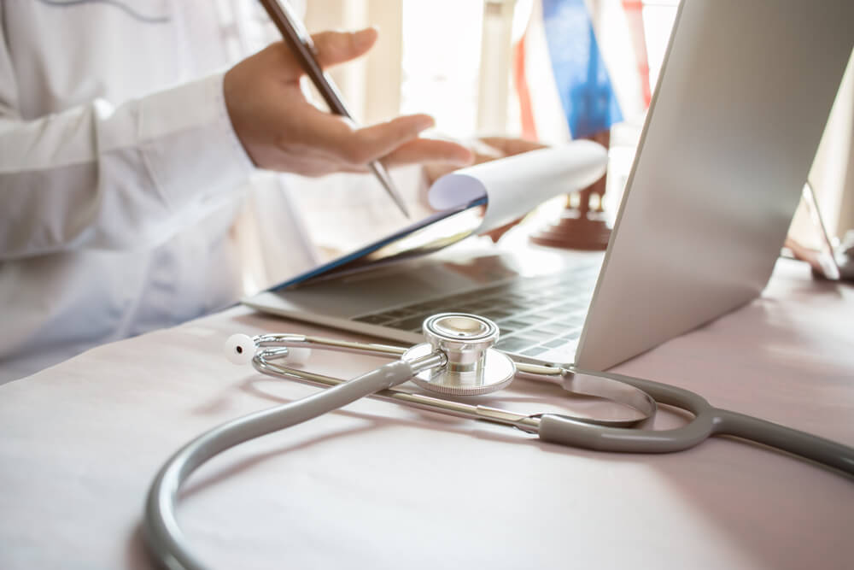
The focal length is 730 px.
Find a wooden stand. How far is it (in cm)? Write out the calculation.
Pixel: (581, 217)
Endpoints: (566, 248), (610, 132)
Span in the image = sqrt((610 - 566)**2 + (248 - 132)**2) = 124 px
Actual span ~ 12.1 cm
Depth = focal length * actual span / span in the image = 730 * 12.1 / 124 = 71.2 cm
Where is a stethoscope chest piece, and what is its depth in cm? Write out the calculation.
Pixel: (463, 355)
Endpoints: (424, 337), (512, 378)
Span in the image = sqrt((512 - 424)**2 + (378 - 337)**2) = 97 px
Actual span ~ 4.3 cm
Depth = focal length * actual span / span in the image = 730 * 4.3 / 97 = 32.4 cm
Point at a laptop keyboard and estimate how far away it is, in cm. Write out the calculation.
Pixel: (513, 310)
Endpoints: (353, 319), (587, 307)
Span in the image = sqrt((587 - 353)**2 + (319 - 307)**2) = 234 px
Actual span ~ 14.1 cm
Depth = focal length * actual span / span in the image = 730 * 14.1 / 234 = 44.0 cm
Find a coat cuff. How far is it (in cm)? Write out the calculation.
Pixel: (191, 143)
Endpoints: (178, 87), (207, 202)
Span in the image = sqrt((207 - 178)**2 + (202 - 87)**2) = 119 px
Actual span ~ 8.5 cm
Depth = focal length * actual span / span in the image = 730 * 8.5 / 119 = 52.1 cm
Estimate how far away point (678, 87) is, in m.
0.31
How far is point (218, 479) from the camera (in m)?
0.26
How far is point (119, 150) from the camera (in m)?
0.52
